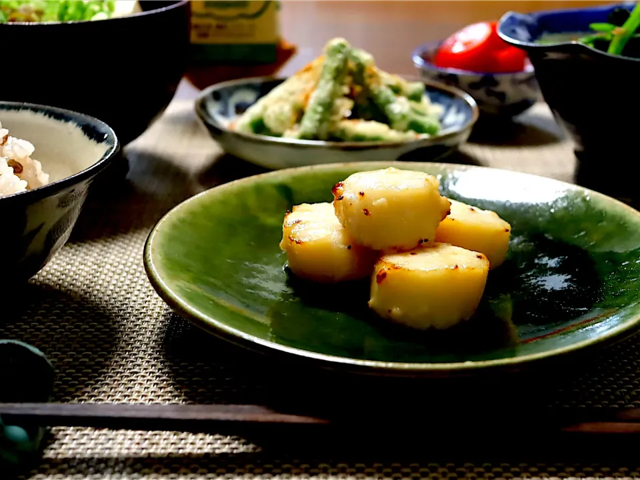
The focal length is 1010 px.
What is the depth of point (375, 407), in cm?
33.1
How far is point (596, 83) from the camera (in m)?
0.466
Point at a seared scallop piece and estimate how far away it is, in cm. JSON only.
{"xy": [390, 208], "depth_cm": 35.9}
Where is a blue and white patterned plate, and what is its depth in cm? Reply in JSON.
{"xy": [317, 151], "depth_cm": 46.8}
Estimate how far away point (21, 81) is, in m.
0.441
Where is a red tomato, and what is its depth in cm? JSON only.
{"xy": [479, 51], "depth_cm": 61.4}
